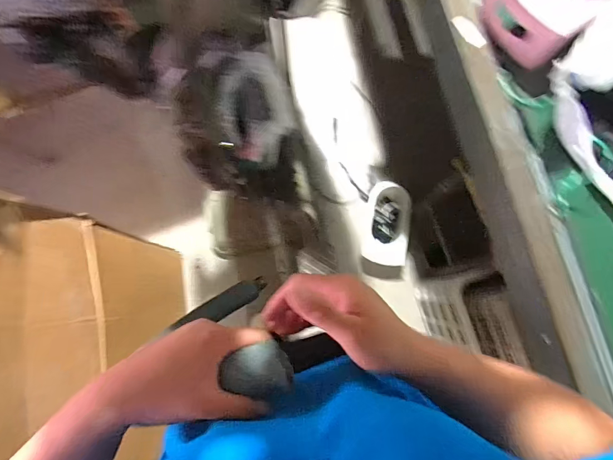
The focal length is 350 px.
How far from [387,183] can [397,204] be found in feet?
0.337

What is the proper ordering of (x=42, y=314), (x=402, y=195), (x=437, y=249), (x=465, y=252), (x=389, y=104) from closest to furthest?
(x=42, y=314), (x=465, y=252), (x=437, y=249), (x=402, y=195), (x=389, y=104)

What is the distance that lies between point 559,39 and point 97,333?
3.271 feet

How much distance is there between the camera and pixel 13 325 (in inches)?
22.18

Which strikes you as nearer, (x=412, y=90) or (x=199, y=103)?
(x=199, y=103)

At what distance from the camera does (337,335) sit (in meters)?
0.272

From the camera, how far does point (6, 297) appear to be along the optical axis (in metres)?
0.560

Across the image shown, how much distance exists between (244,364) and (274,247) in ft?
3.369

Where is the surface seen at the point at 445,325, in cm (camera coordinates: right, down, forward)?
(46.5, 31.8, 117.9)

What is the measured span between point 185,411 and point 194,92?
0.444 m

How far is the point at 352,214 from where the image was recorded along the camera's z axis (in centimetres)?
140.8

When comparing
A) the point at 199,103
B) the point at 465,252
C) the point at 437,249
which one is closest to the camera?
the point at 199,103

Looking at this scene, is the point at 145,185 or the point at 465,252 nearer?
the point at 465,252

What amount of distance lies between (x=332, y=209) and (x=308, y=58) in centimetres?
76.0

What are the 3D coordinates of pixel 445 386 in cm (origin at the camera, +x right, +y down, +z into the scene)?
(11.8, 13.3, 30.0)

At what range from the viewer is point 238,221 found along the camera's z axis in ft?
4.364

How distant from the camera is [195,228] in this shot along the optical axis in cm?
136.9

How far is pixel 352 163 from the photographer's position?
4.902 ft

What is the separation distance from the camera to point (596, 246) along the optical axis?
1.936 feet

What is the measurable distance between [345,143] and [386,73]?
0.337m

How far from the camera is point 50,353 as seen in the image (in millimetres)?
619

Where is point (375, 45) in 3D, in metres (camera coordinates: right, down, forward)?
(0.289, -0.774, 1.480)

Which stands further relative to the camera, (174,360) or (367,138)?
(367,138)
